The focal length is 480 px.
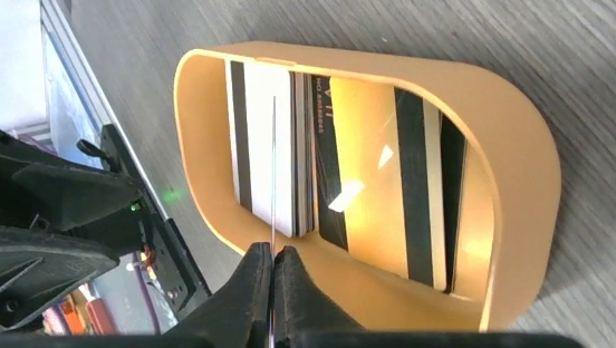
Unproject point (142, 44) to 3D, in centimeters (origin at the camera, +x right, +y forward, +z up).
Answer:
(-13.2, 37.9, 10.3)

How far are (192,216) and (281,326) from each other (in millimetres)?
331

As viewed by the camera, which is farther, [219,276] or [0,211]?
[219,276]

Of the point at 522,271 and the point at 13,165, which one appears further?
the point at 13,165

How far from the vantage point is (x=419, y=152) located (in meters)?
0.183

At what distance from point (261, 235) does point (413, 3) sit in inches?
5.35

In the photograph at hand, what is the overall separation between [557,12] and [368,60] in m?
0.057

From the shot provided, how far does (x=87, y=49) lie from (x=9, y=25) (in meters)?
0.180

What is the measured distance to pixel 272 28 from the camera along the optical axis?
246 millimetres

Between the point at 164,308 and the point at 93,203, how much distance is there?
0.963 feet

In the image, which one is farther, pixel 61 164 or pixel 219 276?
pixel 219 276

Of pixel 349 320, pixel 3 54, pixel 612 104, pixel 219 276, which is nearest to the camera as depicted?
pixel 349 320

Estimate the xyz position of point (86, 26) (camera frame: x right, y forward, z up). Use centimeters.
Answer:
(-22.3, 47.7, 14.8)

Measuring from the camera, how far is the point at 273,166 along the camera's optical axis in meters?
0.240

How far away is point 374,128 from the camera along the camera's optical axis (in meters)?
0.197

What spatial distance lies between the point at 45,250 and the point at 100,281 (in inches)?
23.62

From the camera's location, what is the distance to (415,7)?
179 mm

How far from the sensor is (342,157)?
0.217 metres

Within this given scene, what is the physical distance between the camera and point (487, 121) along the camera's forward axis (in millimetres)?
132

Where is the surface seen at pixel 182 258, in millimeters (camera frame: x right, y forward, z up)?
(-117, 440, -79)

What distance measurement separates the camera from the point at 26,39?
2.016 feet

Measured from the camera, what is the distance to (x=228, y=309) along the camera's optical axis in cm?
9.0

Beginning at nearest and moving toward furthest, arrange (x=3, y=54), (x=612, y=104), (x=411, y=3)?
(x=612, y=104) < (x=411, y=3) < (x=3, y=54)
